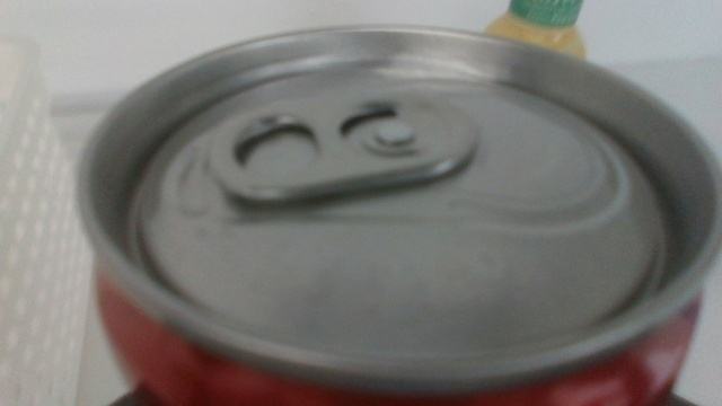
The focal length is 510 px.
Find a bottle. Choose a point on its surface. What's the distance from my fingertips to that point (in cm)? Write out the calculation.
Where the fingertips would meet: pixel (377, 335), depth: about 11.9 cm
Bottle: pixel (537, 21), depth: about 29.3 cm
Forward = object depth - fingertip depth = 29.3 - 11.9 = 17.4 cm
Right of the fingertips: about 9.7 cm
Down from the fingertips: about -13.4 cm
Total distance = sqrt(forward^2 + right^2 + down^2) = sqrt(17.4^2 + 9.7^2 + (-13.4)^2) = 24.0 cm
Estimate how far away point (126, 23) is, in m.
0.414
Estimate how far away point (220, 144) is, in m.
0.280
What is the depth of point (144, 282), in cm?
23.1
